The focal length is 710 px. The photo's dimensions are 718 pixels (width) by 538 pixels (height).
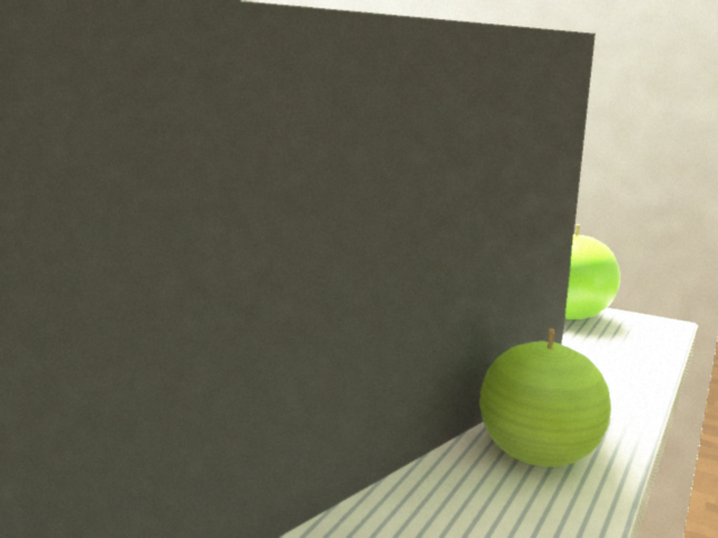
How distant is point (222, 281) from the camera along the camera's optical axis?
26.2 cm

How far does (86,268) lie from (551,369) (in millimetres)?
226

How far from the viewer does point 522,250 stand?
40.9 cm

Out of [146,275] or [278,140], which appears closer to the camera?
[146,275]

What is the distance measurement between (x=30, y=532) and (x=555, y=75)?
33.2cm

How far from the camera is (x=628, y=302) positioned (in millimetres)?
953

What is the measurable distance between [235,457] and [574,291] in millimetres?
354

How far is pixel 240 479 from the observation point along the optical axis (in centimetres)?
28.9

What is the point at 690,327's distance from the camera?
0.578 metres

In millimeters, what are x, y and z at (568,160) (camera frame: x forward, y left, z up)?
(425, -125, 64)

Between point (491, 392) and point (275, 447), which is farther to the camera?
point (491, 392)

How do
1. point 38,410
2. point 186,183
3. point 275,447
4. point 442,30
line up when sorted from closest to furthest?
point 38,410 < point 186,183 < point 275,447 < point 442,30

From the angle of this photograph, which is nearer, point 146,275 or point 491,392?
point 146,275

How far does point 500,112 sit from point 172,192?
0.632 feet

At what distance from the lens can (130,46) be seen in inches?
8.59

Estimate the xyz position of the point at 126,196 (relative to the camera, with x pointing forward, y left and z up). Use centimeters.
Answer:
(22.7, 7.4, 2.3)

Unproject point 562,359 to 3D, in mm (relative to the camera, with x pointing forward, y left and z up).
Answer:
(357, -102, -45)

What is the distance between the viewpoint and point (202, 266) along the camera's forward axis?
10.00 inches

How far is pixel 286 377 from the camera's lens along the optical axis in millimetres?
295

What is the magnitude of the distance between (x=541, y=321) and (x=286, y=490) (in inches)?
8.14

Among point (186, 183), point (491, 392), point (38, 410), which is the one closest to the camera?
point (38, 410)

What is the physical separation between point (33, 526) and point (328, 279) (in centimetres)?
14.0

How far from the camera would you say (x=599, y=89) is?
2.984 feet
